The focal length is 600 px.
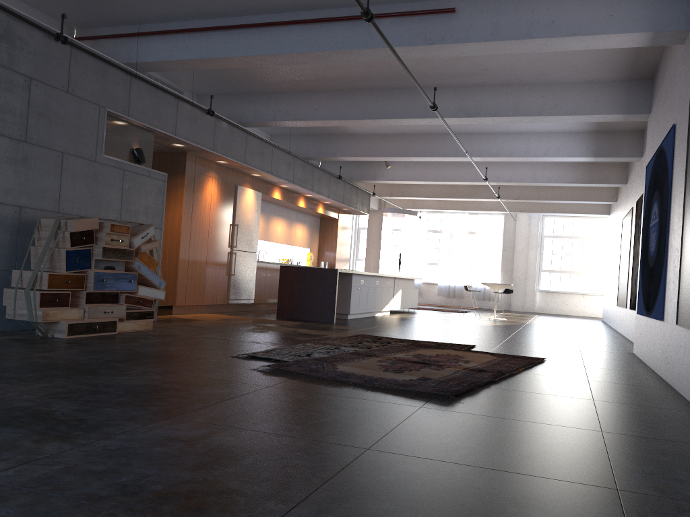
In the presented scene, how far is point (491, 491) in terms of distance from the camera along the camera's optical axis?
2.36 meters

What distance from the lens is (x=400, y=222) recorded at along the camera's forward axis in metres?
24.7

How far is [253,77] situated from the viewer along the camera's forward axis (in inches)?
382

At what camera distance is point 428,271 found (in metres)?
24.2

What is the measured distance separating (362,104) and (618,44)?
4.60m

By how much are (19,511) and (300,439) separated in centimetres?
129

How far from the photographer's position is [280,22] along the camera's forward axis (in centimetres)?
714

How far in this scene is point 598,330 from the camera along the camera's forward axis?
13963 mm

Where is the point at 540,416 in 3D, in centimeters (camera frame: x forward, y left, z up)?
(385, -110, -94)

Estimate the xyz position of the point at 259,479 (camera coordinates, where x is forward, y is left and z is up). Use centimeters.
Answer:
(231, 43, -81)

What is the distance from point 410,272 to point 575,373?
719 inches

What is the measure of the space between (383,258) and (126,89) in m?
14.9

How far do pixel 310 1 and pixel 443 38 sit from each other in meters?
1.62

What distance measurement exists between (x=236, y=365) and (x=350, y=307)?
21.9 ft

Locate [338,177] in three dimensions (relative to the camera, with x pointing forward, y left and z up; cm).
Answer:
(1478, 79, 233)

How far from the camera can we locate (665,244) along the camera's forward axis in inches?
254

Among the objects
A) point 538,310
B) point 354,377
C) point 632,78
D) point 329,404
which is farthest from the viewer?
point 538,310

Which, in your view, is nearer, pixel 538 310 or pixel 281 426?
pixel 281 426

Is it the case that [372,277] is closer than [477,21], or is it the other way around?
[477,21]

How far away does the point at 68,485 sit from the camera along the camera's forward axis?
6.97ft

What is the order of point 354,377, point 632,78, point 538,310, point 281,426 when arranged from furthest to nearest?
1. point 538,310
2. point 632,78
3. point 354,377
4. point 281,426

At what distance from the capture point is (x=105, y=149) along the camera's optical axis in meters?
7.64

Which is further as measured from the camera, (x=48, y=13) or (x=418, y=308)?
(x=418, y=308)
